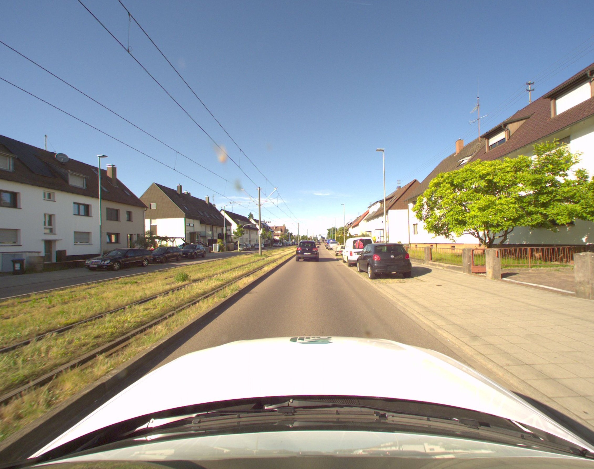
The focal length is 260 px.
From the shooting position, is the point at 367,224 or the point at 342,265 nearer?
the point at 342,265

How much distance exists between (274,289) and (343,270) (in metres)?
6.62

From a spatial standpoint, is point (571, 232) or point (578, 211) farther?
point (571, 232)

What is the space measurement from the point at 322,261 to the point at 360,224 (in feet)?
171

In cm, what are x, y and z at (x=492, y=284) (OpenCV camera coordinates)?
(593, 148, 745)

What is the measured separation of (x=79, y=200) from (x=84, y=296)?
23851 mm

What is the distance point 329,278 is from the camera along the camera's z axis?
35.9ft

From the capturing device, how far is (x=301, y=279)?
1047 centimetres

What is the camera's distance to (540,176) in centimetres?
875

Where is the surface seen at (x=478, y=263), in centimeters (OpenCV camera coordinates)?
(794, 126, 1080)

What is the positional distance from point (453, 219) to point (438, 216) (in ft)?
4.85

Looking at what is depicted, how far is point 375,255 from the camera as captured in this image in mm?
10097

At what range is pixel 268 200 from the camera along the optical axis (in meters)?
29.6

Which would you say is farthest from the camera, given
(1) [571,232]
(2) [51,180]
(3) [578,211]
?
(2) [51,180]

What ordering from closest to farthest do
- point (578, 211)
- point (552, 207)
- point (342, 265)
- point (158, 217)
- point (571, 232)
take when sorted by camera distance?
point (578, 211) < point (552, 207) < point (571, 232) < point (342, 265) < point (158, 217)

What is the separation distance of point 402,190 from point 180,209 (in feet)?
128

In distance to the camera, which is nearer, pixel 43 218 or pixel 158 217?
pixel 43 218

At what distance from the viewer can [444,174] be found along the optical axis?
13.4 meters

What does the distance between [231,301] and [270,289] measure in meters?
1.87

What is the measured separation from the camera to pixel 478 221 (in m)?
10.1

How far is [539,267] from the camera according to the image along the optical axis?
31.5 feet

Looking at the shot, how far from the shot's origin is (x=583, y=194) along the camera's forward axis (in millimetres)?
8201

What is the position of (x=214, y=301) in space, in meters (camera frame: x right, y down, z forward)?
(-2.09, 1.69, 6.58)
